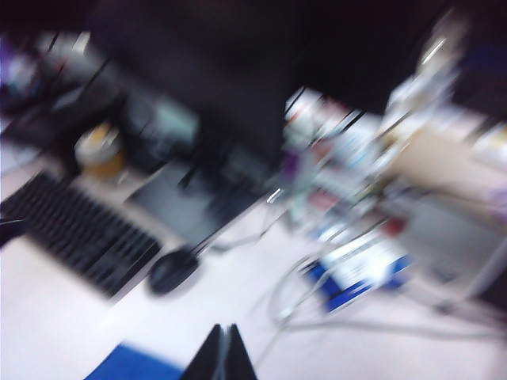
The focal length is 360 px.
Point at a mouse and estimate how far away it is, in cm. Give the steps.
Location: (172, 270)
Edge pixels: (148, 290), (192, 251)
Span in the image = √((192 − 148)² + (290 − 251)²) = 59 px
Physical span ≈ 10.5 cm
Depth = focal length × physical span ÷ span in the image = 360 × 10.5 ÷ 59 = 64.1 cm
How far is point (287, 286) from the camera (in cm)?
67.9
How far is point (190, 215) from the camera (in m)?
0.79
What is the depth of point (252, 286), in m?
0.68
